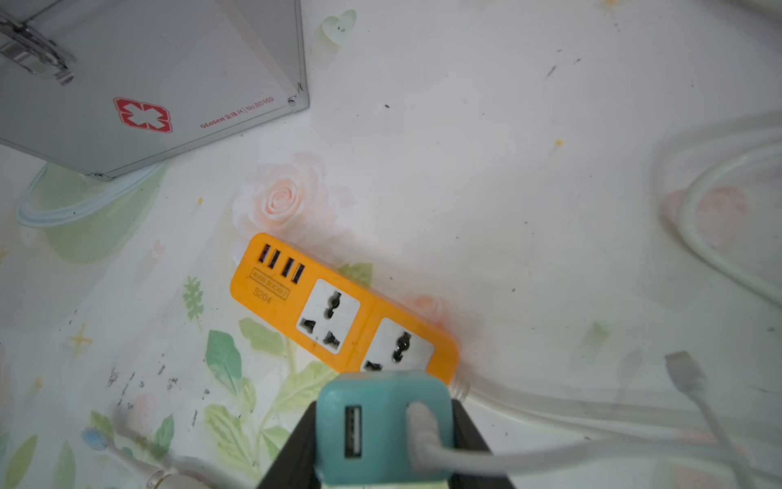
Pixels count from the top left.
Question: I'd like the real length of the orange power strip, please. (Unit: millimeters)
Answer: 158

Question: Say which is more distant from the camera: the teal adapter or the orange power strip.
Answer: orange power strip

